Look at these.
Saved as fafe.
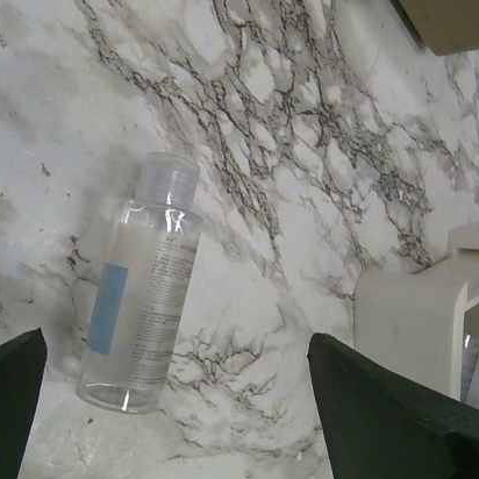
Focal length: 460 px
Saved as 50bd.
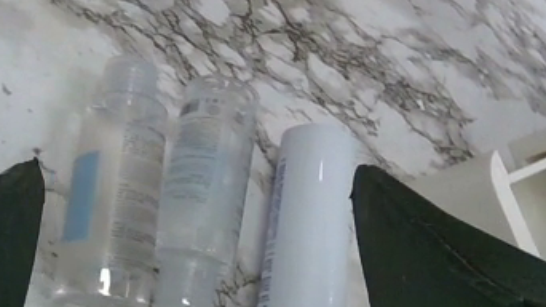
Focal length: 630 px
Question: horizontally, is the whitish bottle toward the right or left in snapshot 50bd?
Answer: left

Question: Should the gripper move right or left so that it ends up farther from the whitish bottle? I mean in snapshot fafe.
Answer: right

